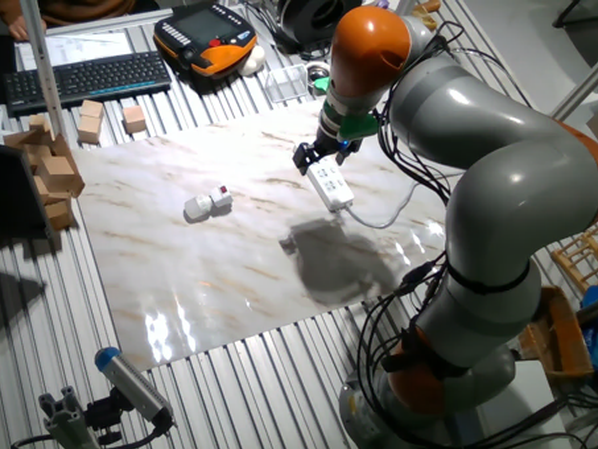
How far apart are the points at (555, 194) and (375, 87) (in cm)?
40.4
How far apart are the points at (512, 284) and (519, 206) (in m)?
0.137
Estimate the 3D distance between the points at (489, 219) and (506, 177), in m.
0.053
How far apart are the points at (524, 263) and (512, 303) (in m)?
0.072
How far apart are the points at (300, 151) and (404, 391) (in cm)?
53.3
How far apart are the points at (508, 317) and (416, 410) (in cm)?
23.4
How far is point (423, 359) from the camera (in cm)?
93.1
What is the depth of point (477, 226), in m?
0.720
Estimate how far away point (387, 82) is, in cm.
100.7
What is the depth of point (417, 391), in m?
0.948
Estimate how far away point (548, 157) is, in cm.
71.6
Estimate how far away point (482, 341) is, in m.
0.869
